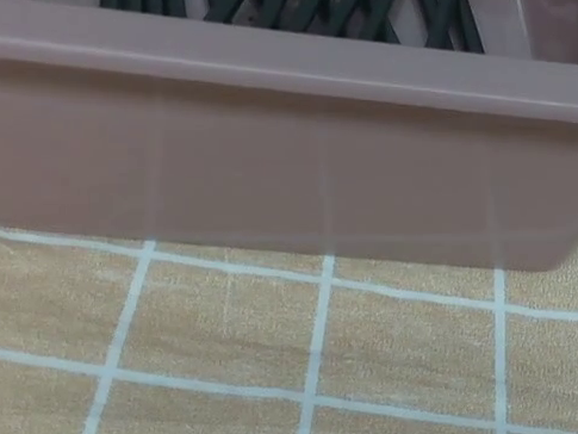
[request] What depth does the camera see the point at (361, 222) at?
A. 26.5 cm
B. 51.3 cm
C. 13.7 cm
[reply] A
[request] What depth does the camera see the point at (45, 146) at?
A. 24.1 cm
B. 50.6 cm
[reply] A
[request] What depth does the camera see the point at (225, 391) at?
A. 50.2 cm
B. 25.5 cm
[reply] B
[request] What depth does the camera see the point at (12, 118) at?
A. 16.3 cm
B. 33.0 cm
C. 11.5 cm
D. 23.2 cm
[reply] D
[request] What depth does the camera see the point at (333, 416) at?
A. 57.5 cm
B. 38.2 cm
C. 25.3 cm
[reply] C
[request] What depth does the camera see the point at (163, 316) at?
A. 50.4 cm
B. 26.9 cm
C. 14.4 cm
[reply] B
